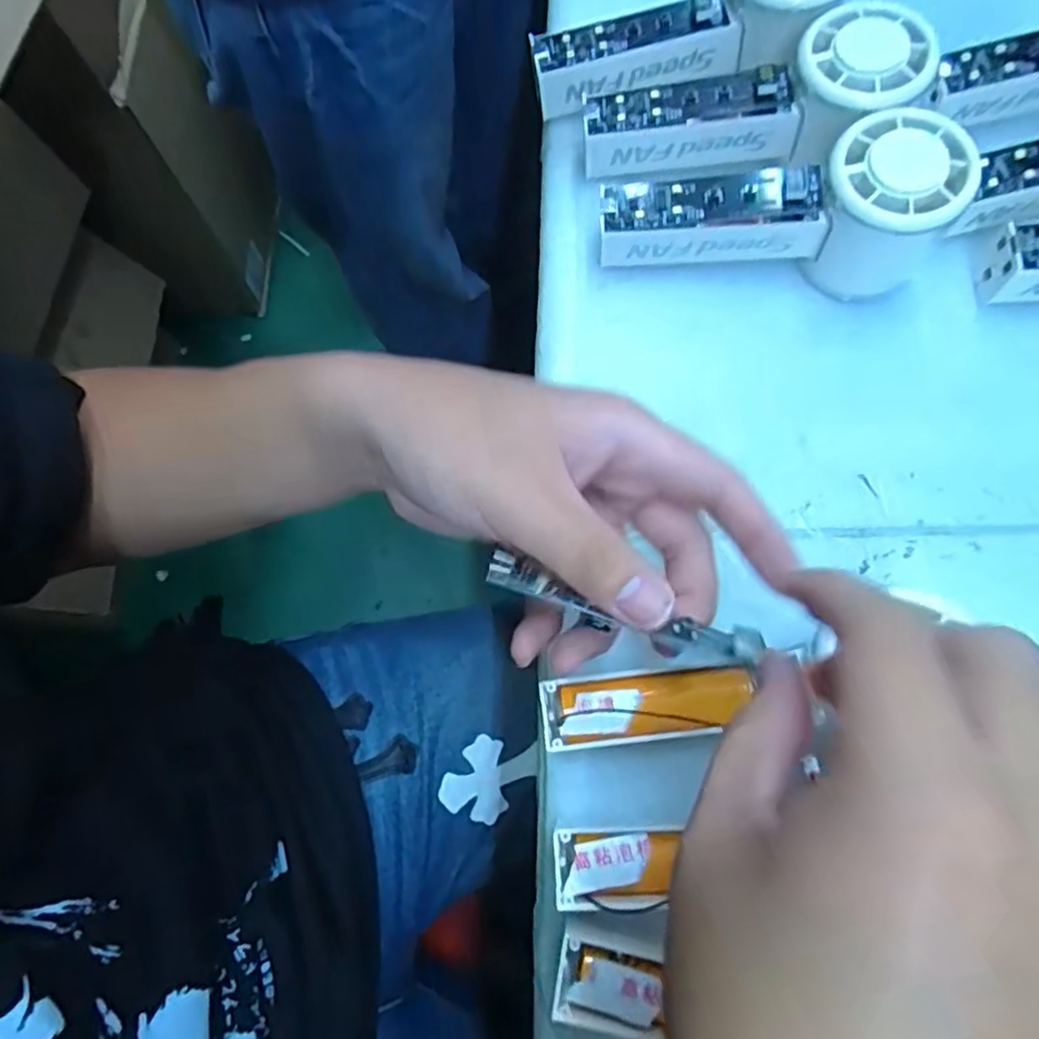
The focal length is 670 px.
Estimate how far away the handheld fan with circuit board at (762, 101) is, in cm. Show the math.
Edge pixels: (585, 177), (936, 40)
True size: about 17.6 cm
Size in pixels = sqrt((936 - 585)^2 + (177 - 40)^2) = 377 px
Distance from the camera = focal length * true size / size in pixels = 670 * 17.6 / 377 = 31.3 cm
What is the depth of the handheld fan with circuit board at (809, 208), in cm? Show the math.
Edge pixels: (601, 266), (979, 160)
True size: about 17.5 cm
Size in pixels = sqrt((979 - 601)^2 + (266 - 160)^2) = 393 px
Distance from the camera = focal length * true size / size in pixels = 670 * 17.5 / 393 = 29.8 cm
